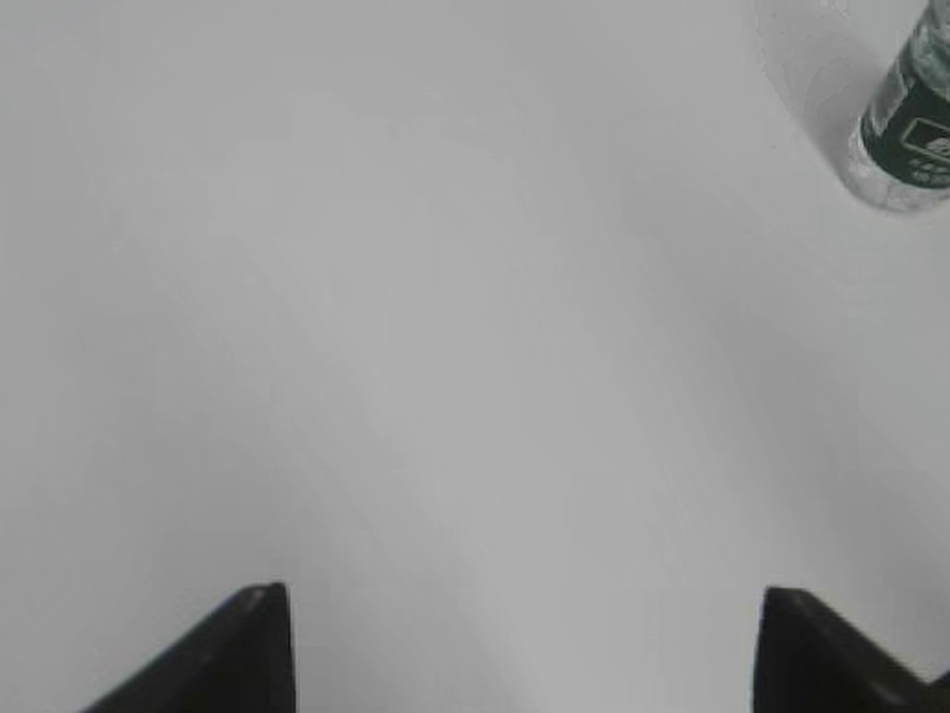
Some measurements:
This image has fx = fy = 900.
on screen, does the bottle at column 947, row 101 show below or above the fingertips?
Above.

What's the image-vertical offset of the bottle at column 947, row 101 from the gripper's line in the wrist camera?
57 mm up.

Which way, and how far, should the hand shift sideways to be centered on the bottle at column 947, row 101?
174 mm to the right.

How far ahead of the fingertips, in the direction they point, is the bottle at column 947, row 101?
289 mm.

